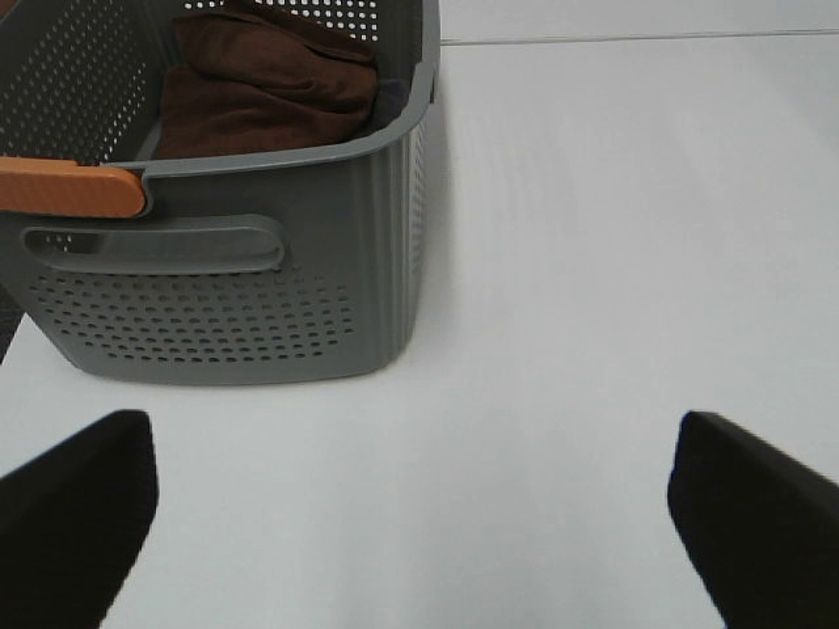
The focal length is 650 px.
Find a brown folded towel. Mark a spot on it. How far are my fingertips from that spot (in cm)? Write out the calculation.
Where the fingertips would meet: pixel (416, 455), depth ≈ 12.1 cm
Brown folded towel: pixel (262, 85), depth ≈ 48.9 cm
Ahead = object depth − fingertip depth = 48.9 − 12.1 = 36.8 cm
Right of the fingertips ≈ -11.6 cm
Down from the fingertips ≈ -18.2 cm
Distance = √(ahead² + right² + down²) = √(36.8² + (-11.6)² + (-18.2)²) = 42.7 cm
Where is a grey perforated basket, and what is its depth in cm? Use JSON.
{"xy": [262, 262], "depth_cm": 28.9}
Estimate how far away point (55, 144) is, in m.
0.397
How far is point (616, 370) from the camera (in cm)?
38.2
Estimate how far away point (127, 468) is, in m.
0.109
